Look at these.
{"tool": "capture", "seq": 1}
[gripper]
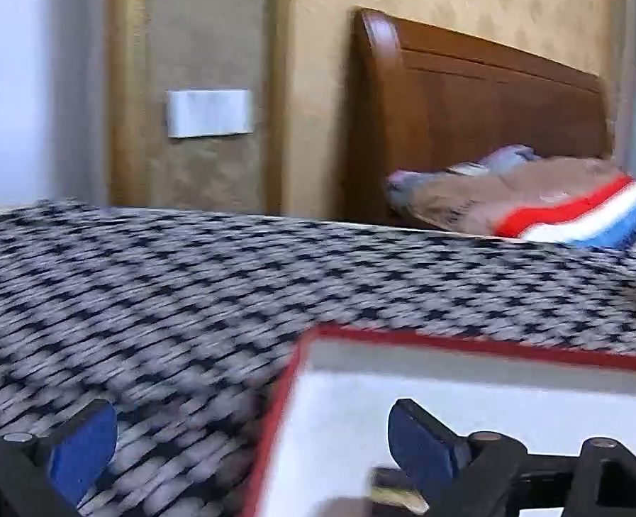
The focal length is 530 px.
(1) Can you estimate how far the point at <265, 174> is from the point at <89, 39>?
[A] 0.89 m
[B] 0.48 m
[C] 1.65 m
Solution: B
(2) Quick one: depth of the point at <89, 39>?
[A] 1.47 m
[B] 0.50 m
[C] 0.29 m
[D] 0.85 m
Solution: D
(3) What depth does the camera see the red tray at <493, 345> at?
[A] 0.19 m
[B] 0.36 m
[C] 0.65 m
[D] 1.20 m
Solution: B
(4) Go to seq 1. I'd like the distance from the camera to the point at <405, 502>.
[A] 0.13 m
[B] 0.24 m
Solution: B
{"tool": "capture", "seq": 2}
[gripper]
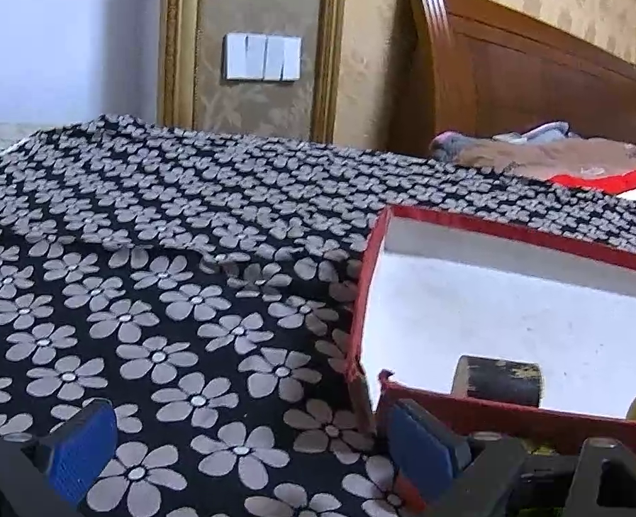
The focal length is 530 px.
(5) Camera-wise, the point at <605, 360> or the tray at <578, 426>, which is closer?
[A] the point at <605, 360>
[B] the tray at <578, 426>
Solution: B
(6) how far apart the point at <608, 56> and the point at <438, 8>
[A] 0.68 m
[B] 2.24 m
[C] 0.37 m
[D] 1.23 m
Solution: D
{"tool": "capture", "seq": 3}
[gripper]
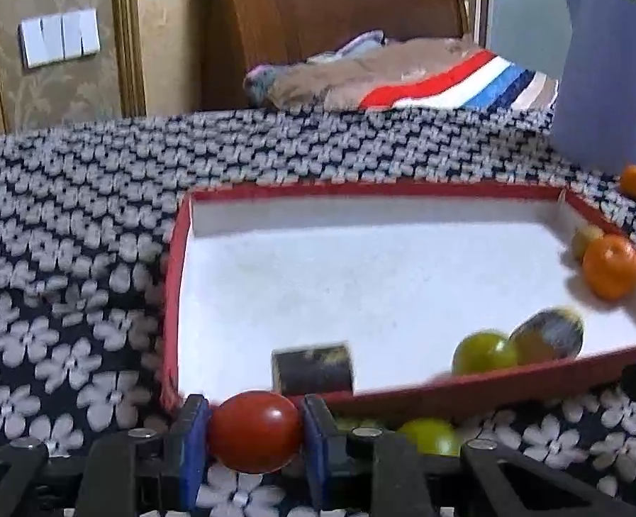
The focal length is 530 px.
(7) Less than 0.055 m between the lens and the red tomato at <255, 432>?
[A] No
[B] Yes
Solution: A
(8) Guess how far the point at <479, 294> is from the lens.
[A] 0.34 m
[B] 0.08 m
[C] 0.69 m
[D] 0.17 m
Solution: A
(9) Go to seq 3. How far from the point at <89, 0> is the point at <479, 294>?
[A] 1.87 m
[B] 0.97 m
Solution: B
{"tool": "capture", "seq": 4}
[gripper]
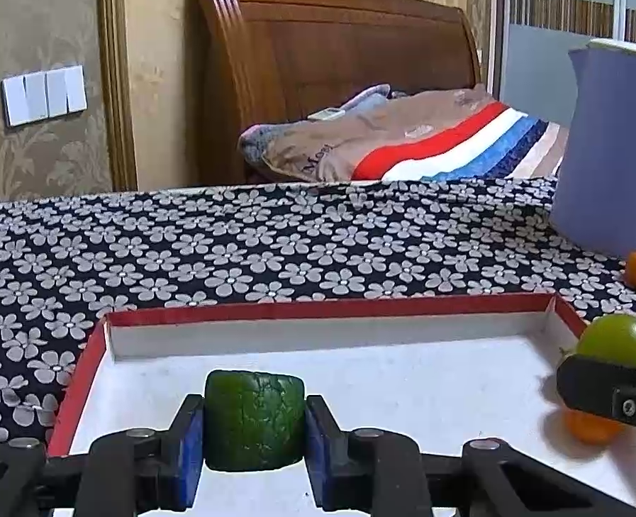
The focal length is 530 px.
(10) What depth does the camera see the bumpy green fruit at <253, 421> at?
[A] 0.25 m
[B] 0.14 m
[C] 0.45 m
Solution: B
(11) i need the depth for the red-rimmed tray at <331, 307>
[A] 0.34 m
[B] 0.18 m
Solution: A
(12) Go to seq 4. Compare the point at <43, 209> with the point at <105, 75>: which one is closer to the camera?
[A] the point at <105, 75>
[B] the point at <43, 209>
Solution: B
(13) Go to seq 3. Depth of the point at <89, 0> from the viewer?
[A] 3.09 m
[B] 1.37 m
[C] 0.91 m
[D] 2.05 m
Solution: C
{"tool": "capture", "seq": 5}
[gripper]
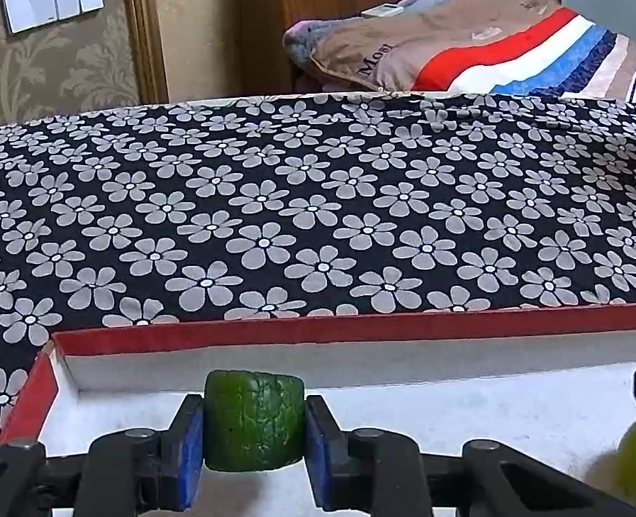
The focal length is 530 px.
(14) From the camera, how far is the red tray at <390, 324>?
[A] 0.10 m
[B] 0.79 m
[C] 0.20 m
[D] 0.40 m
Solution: C
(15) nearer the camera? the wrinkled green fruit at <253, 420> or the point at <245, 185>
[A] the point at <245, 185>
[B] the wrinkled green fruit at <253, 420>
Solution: B
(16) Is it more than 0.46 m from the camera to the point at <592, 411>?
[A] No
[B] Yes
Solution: A
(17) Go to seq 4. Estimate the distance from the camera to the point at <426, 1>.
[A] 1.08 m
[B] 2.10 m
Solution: B
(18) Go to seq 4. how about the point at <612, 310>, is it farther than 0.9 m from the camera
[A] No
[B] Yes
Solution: A
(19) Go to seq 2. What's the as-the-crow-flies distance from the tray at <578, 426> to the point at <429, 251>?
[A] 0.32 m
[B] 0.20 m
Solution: B
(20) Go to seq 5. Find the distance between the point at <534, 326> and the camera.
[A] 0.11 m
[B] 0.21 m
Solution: B
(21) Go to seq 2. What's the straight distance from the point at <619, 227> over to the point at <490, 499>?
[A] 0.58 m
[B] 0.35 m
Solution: A
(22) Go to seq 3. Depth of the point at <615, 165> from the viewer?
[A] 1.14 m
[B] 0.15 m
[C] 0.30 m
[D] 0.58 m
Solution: D
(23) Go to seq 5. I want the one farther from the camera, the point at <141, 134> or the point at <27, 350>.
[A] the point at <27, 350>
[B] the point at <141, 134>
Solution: B
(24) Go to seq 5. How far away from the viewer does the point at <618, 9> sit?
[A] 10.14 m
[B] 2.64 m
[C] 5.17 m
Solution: B
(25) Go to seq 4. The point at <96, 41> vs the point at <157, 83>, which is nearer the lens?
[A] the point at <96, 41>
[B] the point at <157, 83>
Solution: A
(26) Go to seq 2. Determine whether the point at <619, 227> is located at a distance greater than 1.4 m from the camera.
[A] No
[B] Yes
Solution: A
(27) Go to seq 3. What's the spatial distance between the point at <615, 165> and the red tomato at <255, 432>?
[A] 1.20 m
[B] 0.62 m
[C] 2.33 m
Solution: B
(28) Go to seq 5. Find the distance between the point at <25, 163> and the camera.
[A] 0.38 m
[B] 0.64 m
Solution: A
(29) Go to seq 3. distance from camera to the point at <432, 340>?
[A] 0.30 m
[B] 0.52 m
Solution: A
